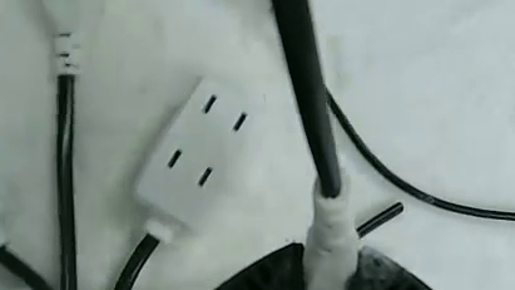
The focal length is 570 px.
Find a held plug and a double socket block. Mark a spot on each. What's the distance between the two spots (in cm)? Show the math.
Held plug: at (331, 230), depth ≈ 11.9 cm
Double socket block: at (202, 157), depth ≈ 19.8 cm
Difference across the image ≈ 5.0 cm
Depth difference = 19.8 - 11.9 = 7.9 cm
Distance = √(difference across the image² + depth difference²) = √(5.0² + 7.9²) = 9.3 cm
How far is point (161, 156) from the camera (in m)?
0.195
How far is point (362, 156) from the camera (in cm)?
21.9
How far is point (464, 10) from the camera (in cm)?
23.1
